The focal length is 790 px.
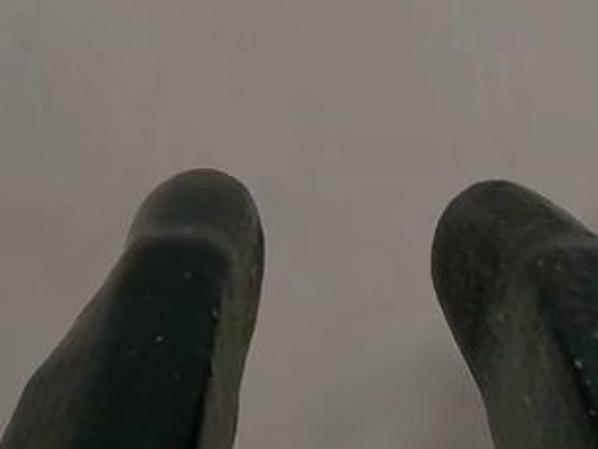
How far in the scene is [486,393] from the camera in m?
0.092

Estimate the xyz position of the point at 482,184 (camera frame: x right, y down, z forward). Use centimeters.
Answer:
(2.3, -0.5, 10.0)

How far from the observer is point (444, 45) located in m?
0.235

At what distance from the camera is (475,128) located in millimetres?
259

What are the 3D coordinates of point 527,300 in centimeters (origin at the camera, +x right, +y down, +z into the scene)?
(2.1, 0.7, 7.5)

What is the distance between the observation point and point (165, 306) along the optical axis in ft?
0.222

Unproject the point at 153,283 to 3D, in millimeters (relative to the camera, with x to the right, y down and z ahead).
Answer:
(-13, 5, 69)

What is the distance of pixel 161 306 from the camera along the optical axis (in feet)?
0.221

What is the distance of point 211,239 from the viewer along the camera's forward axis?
3.11 inches

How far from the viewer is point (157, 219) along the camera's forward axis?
83mm

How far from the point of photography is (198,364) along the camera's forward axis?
6.5cm

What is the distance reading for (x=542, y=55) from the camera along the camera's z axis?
23.0cm
